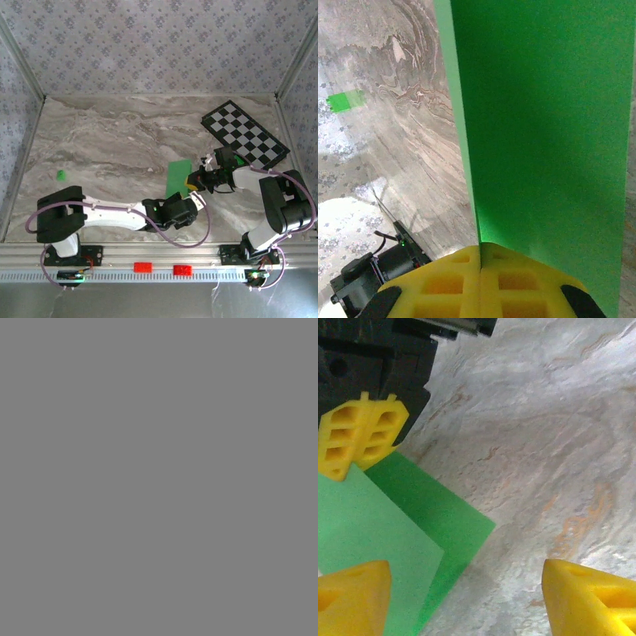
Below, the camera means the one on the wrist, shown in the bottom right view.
The left/right gap between the gripper fingers and the sheet at (x=359, y=516) measures 53 mm to the left.
The remaining forward travel before the fingers are even with the sheet at (x=359, y=516) is 39 mm.
